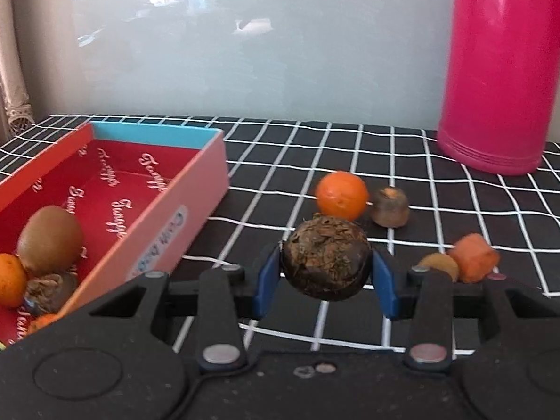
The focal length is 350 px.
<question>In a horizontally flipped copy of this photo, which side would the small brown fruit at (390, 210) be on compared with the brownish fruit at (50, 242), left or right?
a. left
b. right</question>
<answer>a</answer>
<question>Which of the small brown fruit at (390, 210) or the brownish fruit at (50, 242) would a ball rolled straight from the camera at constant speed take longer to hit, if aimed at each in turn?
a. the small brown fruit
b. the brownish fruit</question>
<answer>a</answer>
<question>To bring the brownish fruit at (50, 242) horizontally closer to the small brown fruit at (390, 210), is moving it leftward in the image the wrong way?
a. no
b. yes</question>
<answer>b</answer>
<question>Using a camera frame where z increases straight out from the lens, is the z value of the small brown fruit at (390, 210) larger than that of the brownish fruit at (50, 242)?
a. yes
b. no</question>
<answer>a</answer>
